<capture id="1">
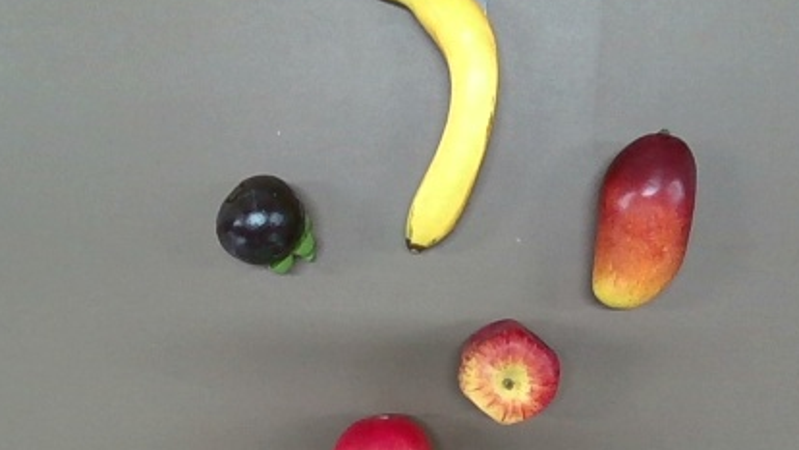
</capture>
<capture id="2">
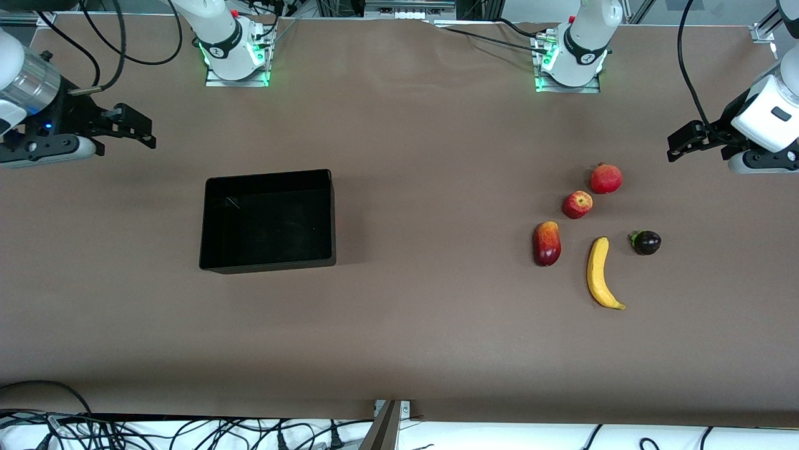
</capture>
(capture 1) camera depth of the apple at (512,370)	50.4 cm.
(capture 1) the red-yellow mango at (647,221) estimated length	11.7 cm.
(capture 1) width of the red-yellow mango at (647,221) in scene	6.1 cm.
